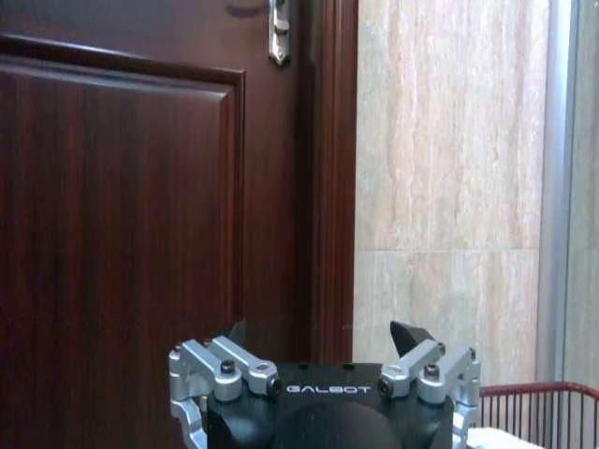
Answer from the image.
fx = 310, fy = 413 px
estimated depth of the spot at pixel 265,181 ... 60.8cm
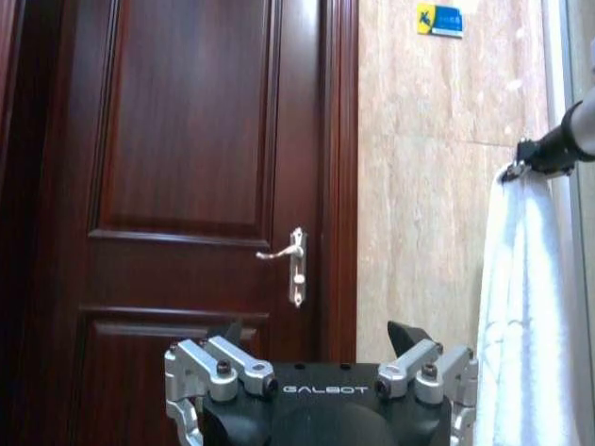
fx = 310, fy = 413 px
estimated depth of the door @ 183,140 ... 77.4cm
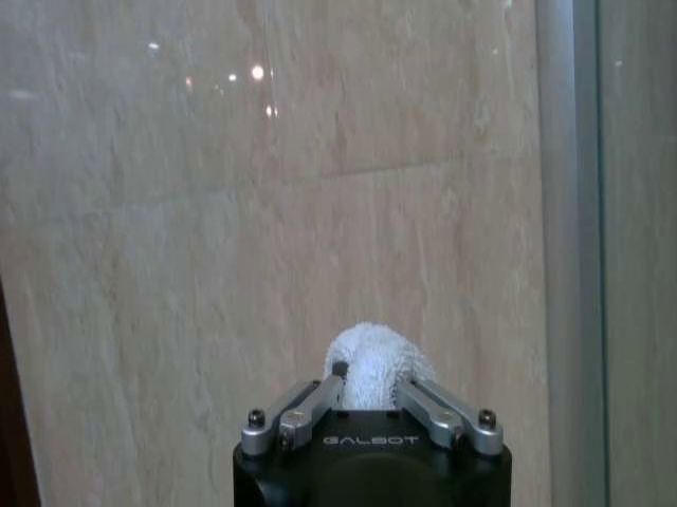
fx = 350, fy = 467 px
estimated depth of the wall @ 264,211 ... 31.5cm
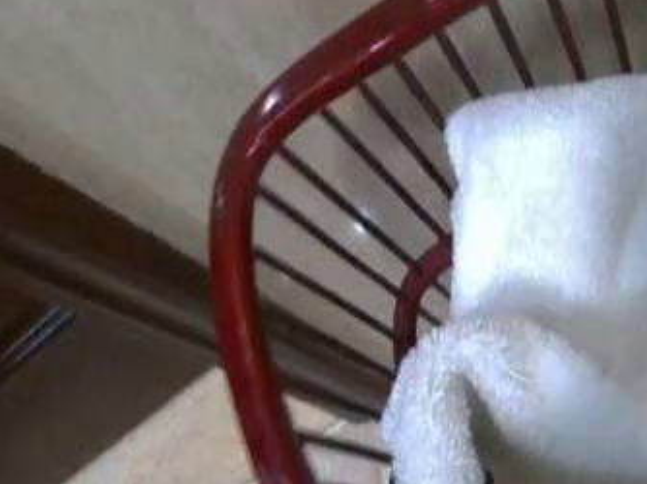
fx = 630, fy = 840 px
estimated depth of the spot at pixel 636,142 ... 20.9cm
